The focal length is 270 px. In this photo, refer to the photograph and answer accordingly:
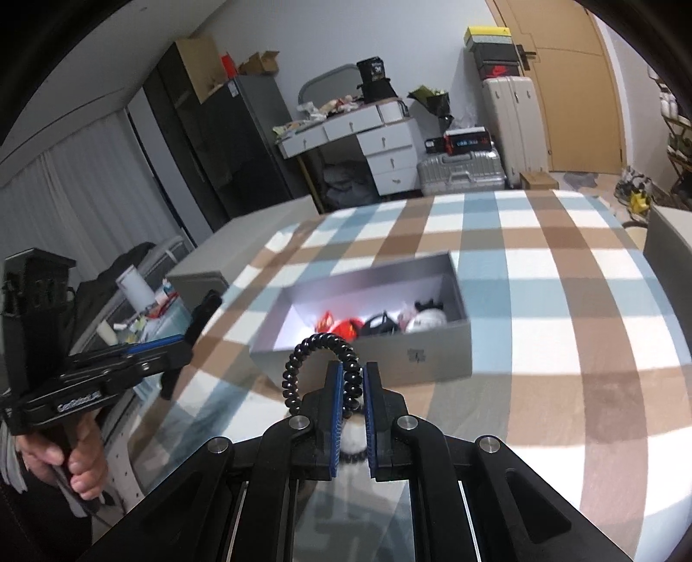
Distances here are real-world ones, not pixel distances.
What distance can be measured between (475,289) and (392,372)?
0.14m

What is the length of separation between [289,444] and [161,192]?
353.6 centimetres

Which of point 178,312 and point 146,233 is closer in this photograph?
point 178,312

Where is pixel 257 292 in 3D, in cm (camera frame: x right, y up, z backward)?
(-17.0, 1.4, -45.3)

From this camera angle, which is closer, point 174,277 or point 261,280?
point 261,280

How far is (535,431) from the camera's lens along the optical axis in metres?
0.14

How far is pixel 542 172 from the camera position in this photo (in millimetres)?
1109

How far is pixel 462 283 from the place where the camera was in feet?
0.95

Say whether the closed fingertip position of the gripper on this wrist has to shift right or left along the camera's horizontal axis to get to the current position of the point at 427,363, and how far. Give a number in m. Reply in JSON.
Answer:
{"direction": "right", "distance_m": 0.055}

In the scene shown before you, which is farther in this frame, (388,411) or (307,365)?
(307,365)

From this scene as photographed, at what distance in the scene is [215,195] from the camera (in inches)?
89.99

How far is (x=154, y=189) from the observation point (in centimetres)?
242.6

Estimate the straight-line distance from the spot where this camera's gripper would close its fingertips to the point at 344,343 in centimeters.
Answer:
1.7

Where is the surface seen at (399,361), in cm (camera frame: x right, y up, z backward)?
(3.4, -4.6, -19.4)

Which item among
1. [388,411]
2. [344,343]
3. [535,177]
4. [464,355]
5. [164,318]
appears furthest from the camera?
[535,177]

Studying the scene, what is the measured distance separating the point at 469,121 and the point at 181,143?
258.5 cm

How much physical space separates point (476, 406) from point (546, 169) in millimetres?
1652

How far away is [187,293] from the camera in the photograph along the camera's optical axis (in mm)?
691

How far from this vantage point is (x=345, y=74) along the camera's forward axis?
4.853 ft

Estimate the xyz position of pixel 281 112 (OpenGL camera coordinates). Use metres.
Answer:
(-0.611, 1.599, -1.791)

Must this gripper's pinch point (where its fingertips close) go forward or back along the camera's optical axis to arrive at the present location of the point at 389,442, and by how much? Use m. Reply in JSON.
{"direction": "back", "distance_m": 0.056}

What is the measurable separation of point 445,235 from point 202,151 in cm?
259.2

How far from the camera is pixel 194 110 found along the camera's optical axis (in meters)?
1.64

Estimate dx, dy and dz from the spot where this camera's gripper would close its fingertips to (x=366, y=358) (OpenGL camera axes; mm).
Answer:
(8, -6, -67)

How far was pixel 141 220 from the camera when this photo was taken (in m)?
2.39

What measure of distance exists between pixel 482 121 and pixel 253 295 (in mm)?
1997

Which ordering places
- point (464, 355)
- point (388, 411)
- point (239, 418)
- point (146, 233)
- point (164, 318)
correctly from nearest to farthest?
1. point (388, 411)
2. point (464, 355)
3. point (239, 418)
4. point (164, 318)
5. point (146, 233)
